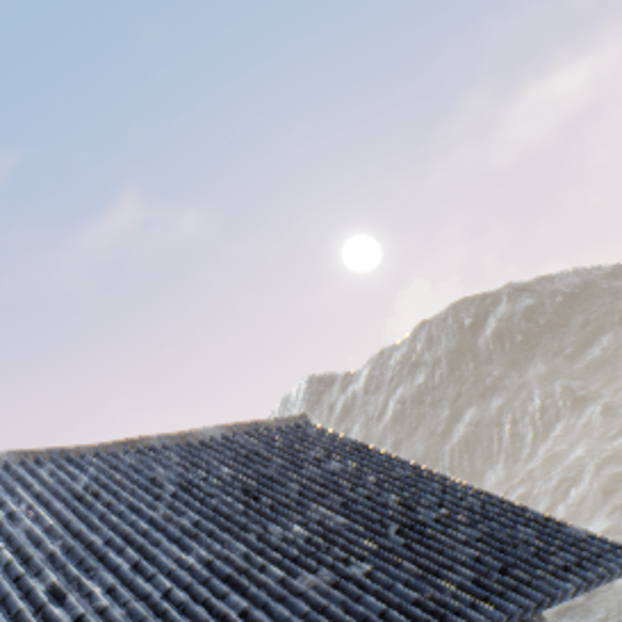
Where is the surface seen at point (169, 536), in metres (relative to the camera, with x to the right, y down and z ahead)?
(-1.36, 2.01, 6.84)

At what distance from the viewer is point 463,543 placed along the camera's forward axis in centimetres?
762

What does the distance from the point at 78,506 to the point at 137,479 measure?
3.38ft

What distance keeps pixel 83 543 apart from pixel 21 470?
1867 millimetres

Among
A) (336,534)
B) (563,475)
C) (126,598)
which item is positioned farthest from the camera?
(563,475)

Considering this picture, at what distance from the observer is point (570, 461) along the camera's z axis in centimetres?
7445

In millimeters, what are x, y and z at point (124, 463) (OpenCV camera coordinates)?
(-2256, 1747, 8548)

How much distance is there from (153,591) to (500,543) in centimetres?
348

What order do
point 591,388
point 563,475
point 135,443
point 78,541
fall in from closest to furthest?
1. point 78,541
2. point 135,443
3. point 563,475
4. point 591,388

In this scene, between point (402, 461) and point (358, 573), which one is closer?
point (358, 573)

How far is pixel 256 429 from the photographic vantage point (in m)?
10.4

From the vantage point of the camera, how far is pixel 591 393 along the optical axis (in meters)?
88.7

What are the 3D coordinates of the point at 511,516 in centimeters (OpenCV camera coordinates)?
(188, 201, 839)

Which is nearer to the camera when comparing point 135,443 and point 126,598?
point 126,598

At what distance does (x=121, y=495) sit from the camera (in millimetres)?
7531

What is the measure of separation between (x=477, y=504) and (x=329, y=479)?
155 cm

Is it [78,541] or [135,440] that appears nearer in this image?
[78,541]

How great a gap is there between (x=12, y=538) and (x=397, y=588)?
10.6 feet

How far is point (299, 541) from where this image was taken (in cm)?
707

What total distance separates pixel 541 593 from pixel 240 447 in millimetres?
3980

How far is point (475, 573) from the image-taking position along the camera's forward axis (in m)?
7.08

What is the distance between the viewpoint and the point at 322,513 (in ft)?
25.8

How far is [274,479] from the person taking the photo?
8675 mm
